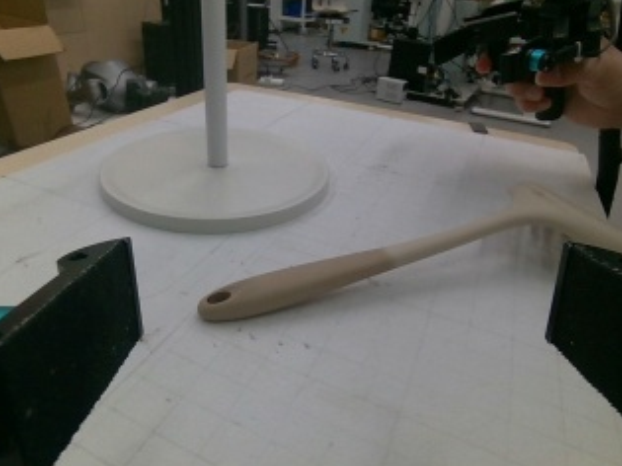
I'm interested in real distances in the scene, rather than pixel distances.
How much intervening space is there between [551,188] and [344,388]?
0.347 meters

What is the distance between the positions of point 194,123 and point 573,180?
1.464 feet

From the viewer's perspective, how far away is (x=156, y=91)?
233.7cm

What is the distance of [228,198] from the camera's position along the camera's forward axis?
34.8 cm

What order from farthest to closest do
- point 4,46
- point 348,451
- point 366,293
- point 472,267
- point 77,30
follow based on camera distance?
point 77,30
point 4,46
point 472,267
point 366,293
point 348,451

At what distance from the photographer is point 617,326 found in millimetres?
77

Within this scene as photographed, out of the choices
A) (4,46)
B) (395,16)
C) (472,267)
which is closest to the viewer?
(472,267)

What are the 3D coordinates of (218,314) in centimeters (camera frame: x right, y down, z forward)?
(-5.3, 4.6, 24.2)

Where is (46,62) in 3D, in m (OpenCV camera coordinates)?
(-1.192, -0.770, 1.886)

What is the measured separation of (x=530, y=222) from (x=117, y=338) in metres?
0.300

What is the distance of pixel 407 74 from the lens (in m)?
3.141

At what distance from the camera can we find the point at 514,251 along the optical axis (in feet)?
1.090

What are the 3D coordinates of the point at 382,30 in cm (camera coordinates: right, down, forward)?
(70.9, -202.9, 429.7)

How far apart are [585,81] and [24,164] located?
1.699ft

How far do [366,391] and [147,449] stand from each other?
0.338 feet

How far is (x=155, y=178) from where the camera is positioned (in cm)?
37.1

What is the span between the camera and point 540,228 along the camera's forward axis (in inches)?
14.50

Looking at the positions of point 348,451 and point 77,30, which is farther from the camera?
point 77,30

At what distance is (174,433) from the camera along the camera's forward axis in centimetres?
18.6

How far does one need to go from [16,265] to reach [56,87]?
2086 mm

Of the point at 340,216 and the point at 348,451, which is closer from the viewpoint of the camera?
the point at 348,451

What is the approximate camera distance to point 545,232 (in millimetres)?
362

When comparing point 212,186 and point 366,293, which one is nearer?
point 366,293
